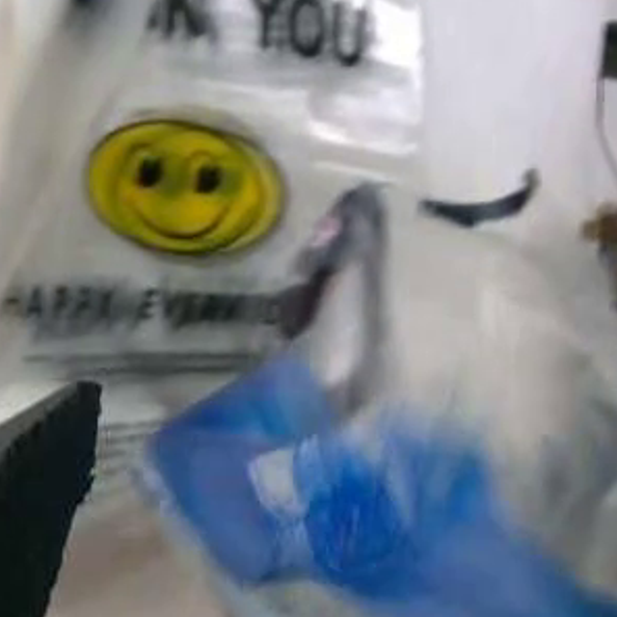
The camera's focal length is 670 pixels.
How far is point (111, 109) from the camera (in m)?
0.389
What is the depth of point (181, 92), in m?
0.406
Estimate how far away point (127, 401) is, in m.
0.415
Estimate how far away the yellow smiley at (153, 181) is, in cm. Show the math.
Physical span ≈ 12.1 cm
Opposite edges: (86, 167), (278, 209)
Span in pixels = √((278 - 86)² + (209 - 167)²) = 197 px
Distance from the camera = focal length · physical span / span in pixels = 670 · 12.1 / 197 = 41.2 cm
